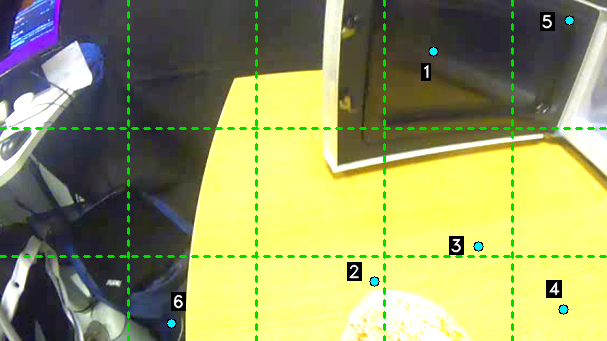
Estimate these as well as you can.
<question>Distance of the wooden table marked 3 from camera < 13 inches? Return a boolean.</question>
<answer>true</answer>
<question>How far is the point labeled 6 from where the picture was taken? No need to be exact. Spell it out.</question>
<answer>twenty-eight inches</answer>
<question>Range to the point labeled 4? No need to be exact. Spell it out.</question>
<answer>seven inches</answer>
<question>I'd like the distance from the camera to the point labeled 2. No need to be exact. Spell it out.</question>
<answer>nine inches</answer>
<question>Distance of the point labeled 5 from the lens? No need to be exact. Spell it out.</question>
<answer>eleven inches</answer>
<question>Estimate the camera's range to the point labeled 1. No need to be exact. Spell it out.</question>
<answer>eleven inches</answer>
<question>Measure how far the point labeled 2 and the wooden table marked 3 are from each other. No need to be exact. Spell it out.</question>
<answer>four inches</answer>
